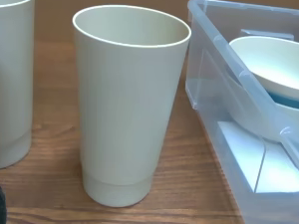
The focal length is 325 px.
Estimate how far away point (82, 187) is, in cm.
31.3
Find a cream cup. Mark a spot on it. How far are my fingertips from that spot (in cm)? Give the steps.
Where the fingertips would meet: pixel (163, 200), depth: about 9.5 cm
Cream cup: pixel (128, 100), depth: about 23.2 cm
Forward = object depth - fingertip depth = 23.2 - 9.5 = 13.7 cm
Right of the fingertips: about -2.6 cm
Down from the fingertips: about -2.3 cm
Distance = sqrt(forward^2 + right^2 + down^2) = sqrt(13.7^2 + (-2.6)^2 + (-2.3)^2) = 14.1 cm
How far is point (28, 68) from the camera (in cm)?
29.5
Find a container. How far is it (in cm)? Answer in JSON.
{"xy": [296, 149], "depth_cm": 19.8}
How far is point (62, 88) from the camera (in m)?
0.467
